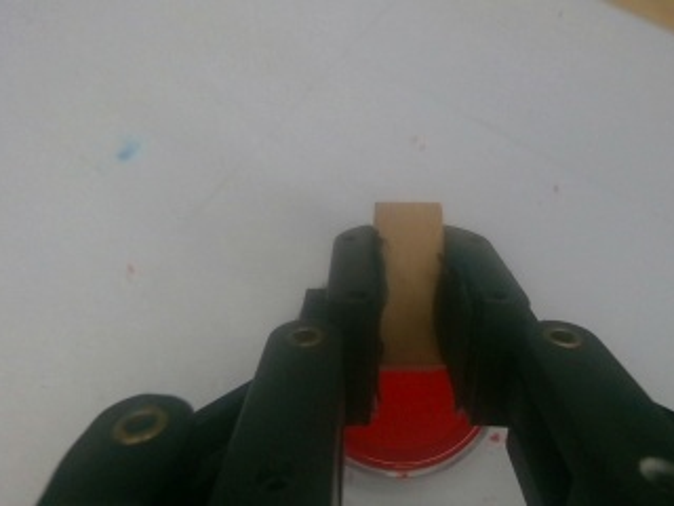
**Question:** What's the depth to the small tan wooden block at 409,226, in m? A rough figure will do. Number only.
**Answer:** 0.10

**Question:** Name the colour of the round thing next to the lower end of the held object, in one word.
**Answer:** Red

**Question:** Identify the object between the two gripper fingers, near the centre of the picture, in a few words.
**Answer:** a tan wooden block

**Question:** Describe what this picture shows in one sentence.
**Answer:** A black two-fingered gripper holds a tan wooden block by a round red object on a white surface marked with small blue and red spots.

